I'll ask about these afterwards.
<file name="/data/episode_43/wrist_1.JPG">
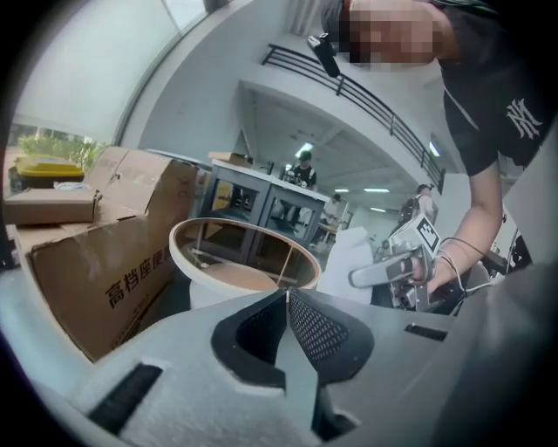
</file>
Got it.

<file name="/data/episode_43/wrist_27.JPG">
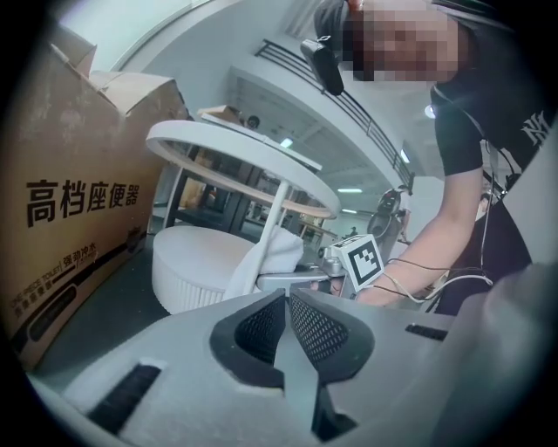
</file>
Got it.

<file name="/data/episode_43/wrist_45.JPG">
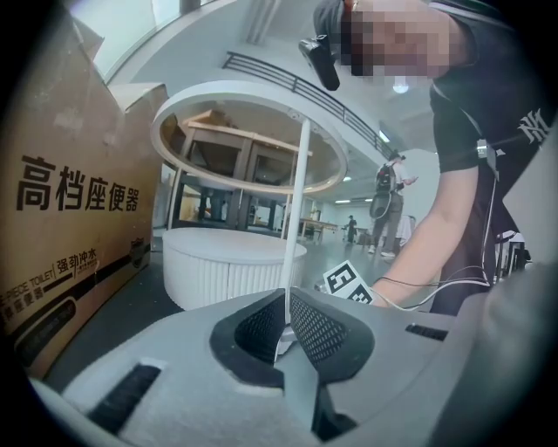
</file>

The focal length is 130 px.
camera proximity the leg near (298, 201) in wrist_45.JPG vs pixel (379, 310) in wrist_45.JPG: pixel (379, 310) in wrist_45.JPG
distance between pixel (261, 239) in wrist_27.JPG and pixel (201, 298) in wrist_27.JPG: 8 inches
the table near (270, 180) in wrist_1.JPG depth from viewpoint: 32 inches
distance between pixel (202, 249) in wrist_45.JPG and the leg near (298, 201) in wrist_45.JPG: 8 inches
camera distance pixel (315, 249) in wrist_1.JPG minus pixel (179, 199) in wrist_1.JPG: 117 inches
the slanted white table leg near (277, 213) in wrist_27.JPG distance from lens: 7 inches
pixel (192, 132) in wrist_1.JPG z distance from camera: 47 inches
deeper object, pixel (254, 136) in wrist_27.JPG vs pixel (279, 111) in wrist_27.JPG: pixel (279, 111) in wrist_27.JPG
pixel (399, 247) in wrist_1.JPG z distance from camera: 7 inches
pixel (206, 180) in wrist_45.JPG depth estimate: 25 inches
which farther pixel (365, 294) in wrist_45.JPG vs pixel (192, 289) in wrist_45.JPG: pixel (192, 289) in wrist_45.JPG
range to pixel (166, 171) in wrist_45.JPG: 56 inches
